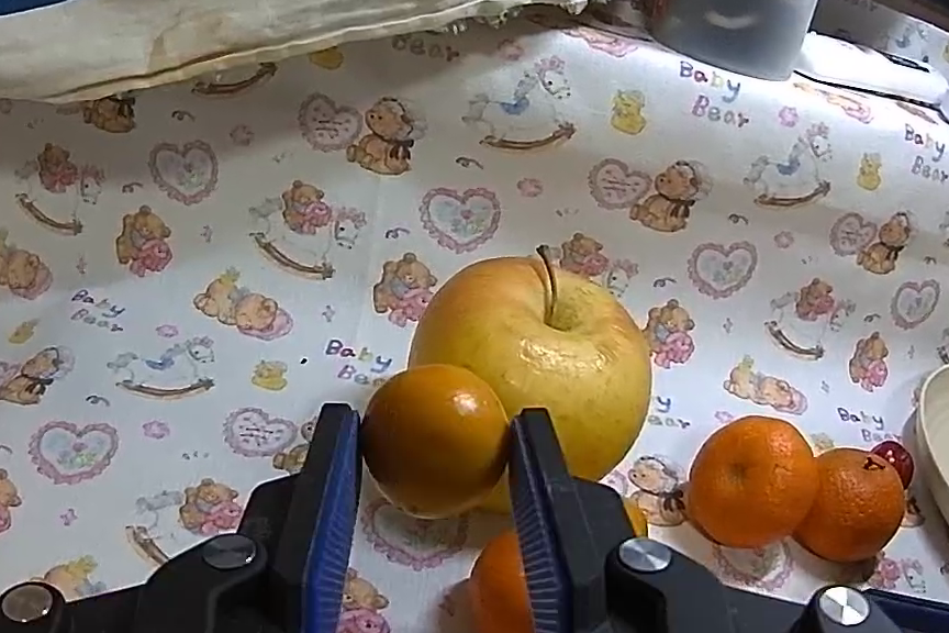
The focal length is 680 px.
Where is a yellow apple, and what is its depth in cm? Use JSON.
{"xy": [549, 339], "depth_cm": 21.1}
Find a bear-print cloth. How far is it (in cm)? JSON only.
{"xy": [24, 339], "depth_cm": 27.9}
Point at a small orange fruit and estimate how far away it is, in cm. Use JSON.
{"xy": [750, 481], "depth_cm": 20.7}
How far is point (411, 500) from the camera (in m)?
0.117
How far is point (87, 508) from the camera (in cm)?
20.2
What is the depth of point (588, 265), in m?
0.317
